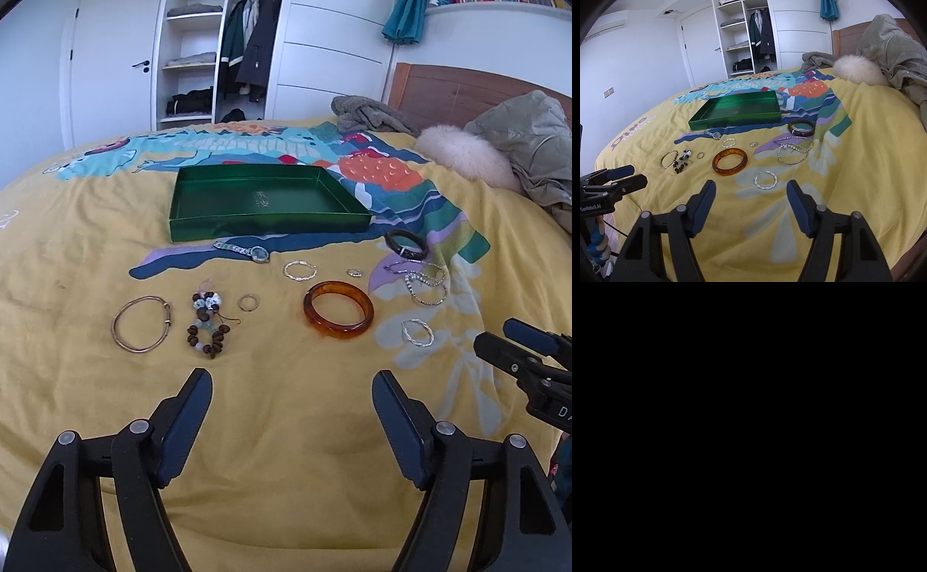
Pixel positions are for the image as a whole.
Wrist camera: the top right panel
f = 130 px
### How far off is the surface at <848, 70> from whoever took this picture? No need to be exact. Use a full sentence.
Seen from the camera, the surface at <848, 70> lies at a depth of 33 cm.

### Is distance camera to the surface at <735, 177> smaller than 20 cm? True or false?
false

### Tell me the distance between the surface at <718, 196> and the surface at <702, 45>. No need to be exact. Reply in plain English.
Straight-line distance, the surface at <718, 196> to the surface at <702, 45>: 271 cm.

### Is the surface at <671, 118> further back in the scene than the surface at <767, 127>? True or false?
true

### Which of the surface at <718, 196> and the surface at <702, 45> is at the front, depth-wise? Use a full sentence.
Comparing the surface at <718, 196> and the surface at <702, 45>, the smaller distance from the camera belongs to the surface at <718, 196>.

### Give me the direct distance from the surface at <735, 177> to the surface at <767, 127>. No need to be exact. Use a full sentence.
The surface at <767, 127> lies at a distance from the surface at <735, 177> of about 18 cm.

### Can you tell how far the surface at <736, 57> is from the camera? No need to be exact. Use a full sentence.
From the lens, the surface at <736, 57> is about 179 cm away.

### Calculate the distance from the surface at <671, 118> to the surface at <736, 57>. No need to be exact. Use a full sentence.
The surface at <736, 57> lies at a distance from the surface at <671, 118> of about 179 cm.

